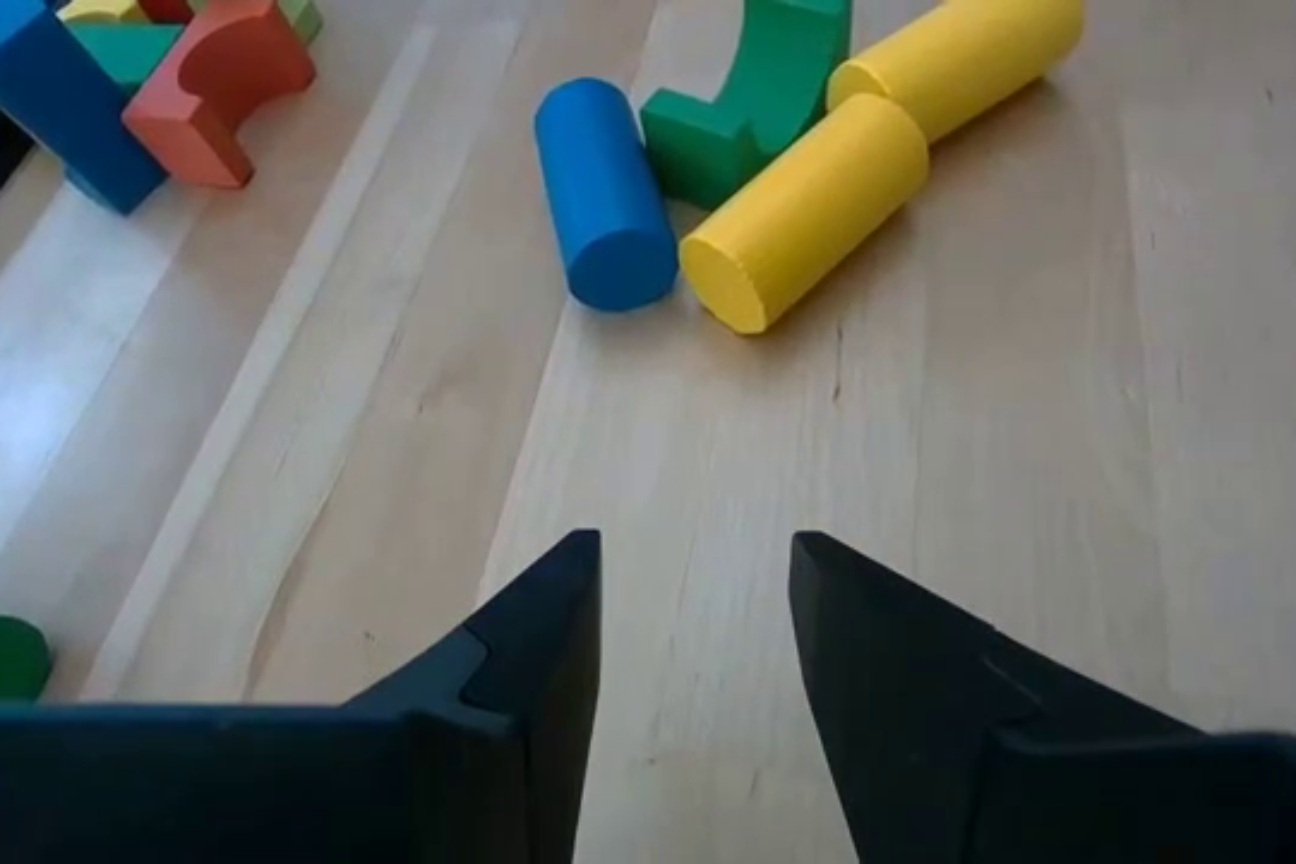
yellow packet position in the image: yellow packet not found
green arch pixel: (745, 97)
